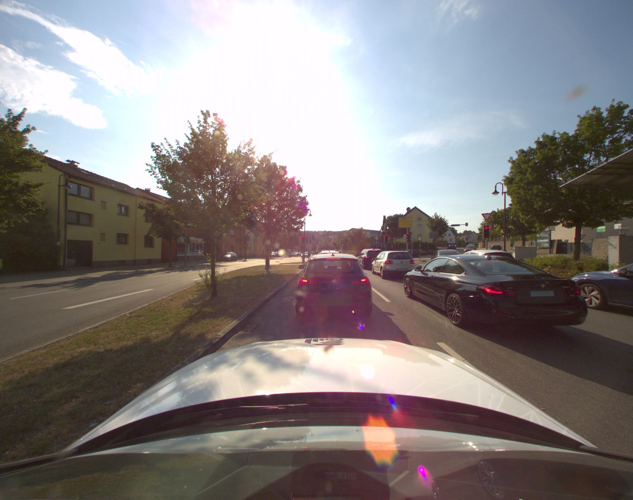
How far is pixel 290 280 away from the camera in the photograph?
11.5 metres

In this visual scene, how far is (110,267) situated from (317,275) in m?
24.7

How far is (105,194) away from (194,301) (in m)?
21.8

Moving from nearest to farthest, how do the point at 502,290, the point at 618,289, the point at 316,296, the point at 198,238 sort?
the point at 502,290 < the point at 316,296 < the point at 618,289 < the point at 198,238

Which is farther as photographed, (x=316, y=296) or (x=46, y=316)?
(x=46, y=316)

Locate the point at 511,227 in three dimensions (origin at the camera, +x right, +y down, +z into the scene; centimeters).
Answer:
(1912, -206, 2377)

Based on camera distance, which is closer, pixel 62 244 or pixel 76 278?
pixel 76 278

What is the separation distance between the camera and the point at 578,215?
12397 millimetres

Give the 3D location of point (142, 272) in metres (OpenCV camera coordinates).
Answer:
(-13.79, 1.84, 18.34)

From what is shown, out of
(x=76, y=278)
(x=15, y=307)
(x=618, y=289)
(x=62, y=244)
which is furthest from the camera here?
(x=62, y=244)

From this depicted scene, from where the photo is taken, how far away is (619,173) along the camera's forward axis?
9.40 metres

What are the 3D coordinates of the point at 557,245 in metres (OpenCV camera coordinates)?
(35.08, -0.39, 35.11)

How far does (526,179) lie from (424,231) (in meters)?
57.7

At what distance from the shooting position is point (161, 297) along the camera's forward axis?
798 centimetres

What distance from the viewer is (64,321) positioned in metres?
5.27

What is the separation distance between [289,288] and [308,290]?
4.66 metres

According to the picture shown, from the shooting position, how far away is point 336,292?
491 cm

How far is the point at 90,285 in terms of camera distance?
1125 centimetres

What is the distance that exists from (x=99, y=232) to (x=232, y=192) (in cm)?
2187

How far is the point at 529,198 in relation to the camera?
1550cm

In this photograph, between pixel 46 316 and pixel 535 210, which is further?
pixel 535 210

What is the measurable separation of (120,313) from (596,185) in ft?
58.4

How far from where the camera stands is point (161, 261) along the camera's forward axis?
3110cm
